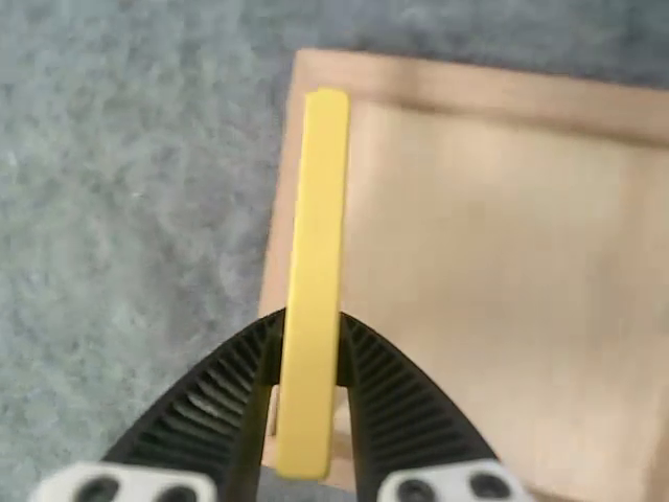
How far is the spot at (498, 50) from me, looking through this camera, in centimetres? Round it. Maybe 14 centimetres.
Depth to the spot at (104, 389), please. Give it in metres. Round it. Looks like 0.19 metres.
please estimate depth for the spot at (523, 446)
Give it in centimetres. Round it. The spot at (523, 446) sits about 15 centimetres away.
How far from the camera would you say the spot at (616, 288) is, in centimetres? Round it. It's roughly 14 centimetres from the lens.
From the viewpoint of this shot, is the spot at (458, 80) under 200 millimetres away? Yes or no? yes
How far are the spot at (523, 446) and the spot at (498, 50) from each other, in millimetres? Approximately 118 millimetres.
